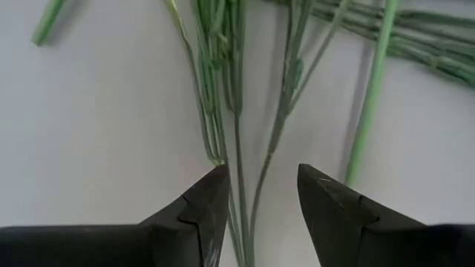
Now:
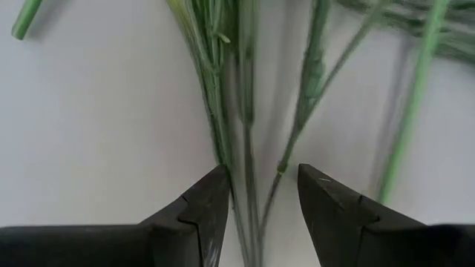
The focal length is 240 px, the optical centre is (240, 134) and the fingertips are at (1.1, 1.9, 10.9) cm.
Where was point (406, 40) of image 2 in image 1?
[366, 43]
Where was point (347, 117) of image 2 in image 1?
[320, 111]
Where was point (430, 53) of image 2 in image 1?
[386, 53]
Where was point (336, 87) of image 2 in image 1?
[311, 83]
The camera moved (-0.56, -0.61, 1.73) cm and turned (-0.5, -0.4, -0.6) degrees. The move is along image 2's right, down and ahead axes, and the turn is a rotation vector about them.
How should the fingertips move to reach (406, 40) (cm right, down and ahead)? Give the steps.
Match in image 1: (366, 43)
Lens distortion: small
Corrected for the turn = (366, 43) rotated by (0.5, 0.4, 0.6) degrees = (370, 42)
Shift in x = 370 - 406 = -36 px
Pixels from centre = 370 - 240 = 130 px
Depth = (focal length · move right - pixels from centre · move ahead) / shift = (240 · (-0.56) - 130 · 1.73) / (-36) = (-134.4 - 224.9) / (-36) = -359.3 / (-36) = 10.0 cm
Right of the camera = (x - centre x) · depth / focal length = (406 - 240) · 10.0 / 240 = 6.9 cm
Down from the camera = (y - centre y) · depth / focal length = (40 - 134) · 10.0 / 240 = -3.9 cm
Offset = (right, down, depth) - fingertips = (6.9, -3.9, 10.0) - (1.1, 1.9, 10.9) = (5.8, -5.8, -0.9) cm
If I closed now, would that point be between the fingertips? no
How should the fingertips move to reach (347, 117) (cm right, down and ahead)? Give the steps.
Match in image 1: (320, 111)
Lens distortion: small
Corrected for the turn = (320, 111) rotated by (0.5, 0.4, 0.6) degrees = (322, 110)
Shift in x = 322 - 347 = -25 px
Pixels from centre = 322 - 240 = 82 px
Depth = (focal length · move right - pixels from centre · move ahead) / shift = (240 · (-0.56) - 82 · 1.73) / (-25) = (-134.4 - 141.86) / (-25) = -276.26 / (-25) = 11.1 cm
Right of the camera = (x - centre x) · depth / focal length = (347 - 240) · 11.1 / 240 = 4.9 cm
Down from the camera = (y - centre y) · depth / focal length = (117 - 134) · 11.1 / 240 = -0.8 cm
Offset = (right, down, depth) - fingertips = (4.9, -0.8, 11.1) - (1.1, 1.9, 10.9) = (3.8, -2.7, 0.2) cm
If I closed now, would that point be between the fingertips? no
